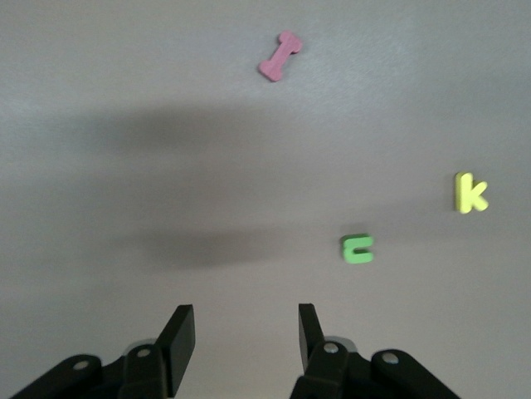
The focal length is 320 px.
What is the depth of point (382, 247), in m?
0.274
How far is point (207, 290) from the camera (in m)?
0.278
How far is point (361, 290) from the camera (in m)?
0.285
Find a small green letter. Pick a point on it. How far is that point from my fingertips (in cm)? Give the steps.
Where the fingertips would meet: at (245, 317), depth ≈ 16.4 cm
Small green letter: at (353, 255), depth ≈ 26.7 cm
Ahead = object depth − fingertip depth = 26.7 − 16.4 = 10.3 cm
Right of the fingertips ≈ 8.2 cm
Down from the fingertips ≈ -1.4 cm
Straight-line distance = √(ahead² + right² + down²) = √(10.3² + 8.2² + (-1.4)²) = 13.2 cm
